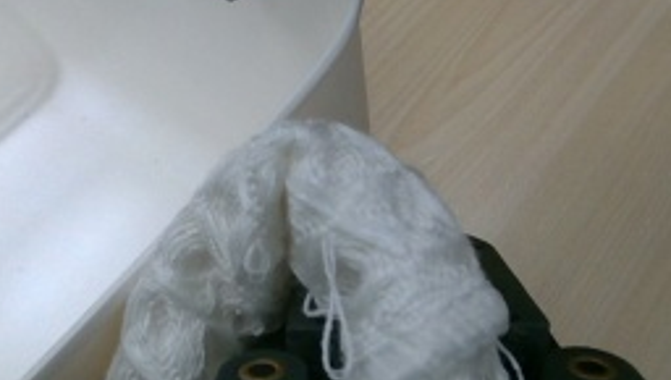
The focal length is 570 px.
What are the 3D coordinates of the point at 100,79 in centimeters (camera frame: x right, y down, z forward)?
(-12.0, -5.6, 29.8)

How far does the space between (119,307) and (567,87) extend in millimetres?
238

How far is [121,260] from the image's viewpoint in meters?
0.251

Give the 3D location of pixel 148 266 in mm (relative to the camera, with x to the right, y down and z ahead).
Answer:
(-31, 13, 94)

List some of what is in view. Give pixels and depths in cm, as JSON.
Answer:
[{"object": "white knitted cloth", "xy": [368, 305], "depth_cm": 7.4}]

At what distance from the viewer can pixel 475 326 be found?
7.0cm

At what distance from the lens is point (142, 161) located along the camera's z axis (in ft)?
0.925

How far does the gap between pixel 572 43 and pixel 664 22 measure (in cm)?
4.7

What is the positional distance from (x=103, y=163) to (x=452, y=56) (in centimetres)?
18.1

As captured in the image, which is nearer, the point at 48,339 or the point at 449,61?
the point at 48,339

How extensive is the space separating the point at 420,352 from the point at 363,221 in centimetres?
2.0

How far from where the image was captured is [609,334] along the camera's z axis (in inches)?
8.12

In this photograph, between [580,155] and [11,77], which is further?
[11,77]

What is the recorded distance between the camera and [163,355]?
0.288 feet

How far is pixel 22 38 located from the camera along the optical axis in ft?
0.977

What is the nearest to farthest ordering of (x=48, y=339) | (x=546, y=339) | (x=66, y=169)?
(x=546, y=339) < (x=48, y=339) < (x=66, y=169)

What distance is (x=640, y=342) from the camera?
0.203 metres

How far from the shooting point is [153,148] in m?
0.284
